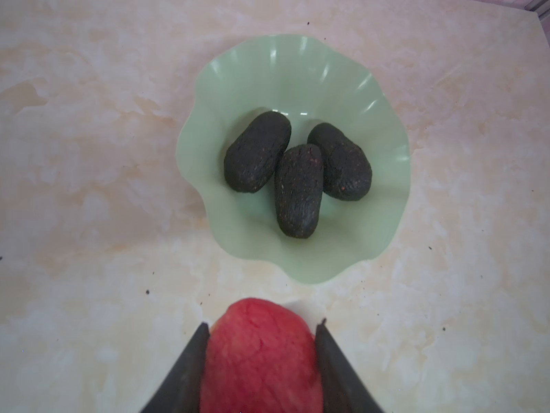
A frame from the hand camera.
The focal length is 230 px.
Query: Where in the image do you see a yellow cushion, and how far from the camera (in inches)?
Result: No yellow cushion in this image
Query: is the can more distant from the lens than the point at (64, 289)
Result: Can not visible
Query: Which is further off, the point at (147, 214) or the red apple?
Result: The point at (147, 214)
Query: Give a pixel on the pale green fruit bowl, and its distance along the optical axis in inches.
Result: (296, 71), 10.0 inches
